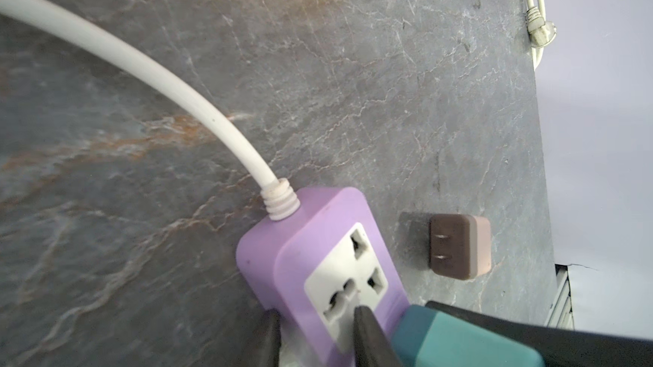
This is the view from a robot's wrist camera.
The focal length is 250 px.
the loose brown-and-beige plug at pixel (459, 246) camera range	17 cm
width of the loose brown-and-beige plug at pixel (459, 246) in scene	5 cm
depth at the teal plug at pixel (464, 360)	9 cm
